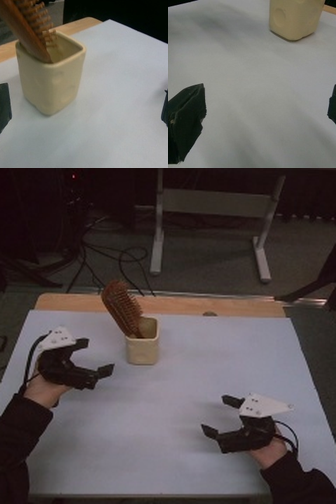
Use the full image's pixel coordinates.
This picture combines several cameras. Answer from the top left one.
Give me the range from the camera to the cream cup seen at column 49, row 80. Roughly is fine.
20 cm
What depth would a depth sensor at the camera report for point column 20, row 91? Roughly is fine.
29 cm
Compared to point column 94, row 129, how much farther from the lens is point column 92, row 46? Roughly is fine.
19 cm
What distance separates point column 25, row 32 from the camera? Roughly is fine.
14 cm
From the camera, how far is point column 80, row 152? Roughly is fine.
23 cm
